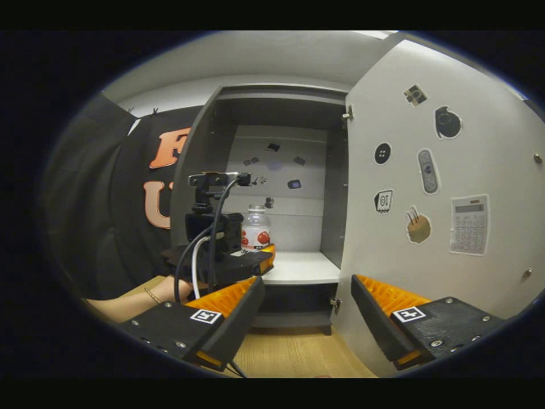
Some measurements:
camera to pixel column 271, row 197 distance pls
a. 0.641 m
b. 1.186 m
a
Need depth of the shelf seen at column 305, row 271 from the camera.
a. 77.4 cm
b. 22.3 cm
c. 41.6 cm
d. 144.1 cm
c
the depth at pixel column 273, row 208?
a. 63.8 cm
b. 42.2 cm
a
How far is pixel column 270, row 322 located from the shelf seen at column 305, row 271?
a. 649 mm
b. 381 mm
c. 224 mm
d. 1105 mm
c
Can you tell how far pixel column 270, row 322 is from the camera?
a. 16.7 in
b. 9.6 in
a
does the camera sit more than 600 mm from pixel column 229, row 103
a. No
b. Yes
a
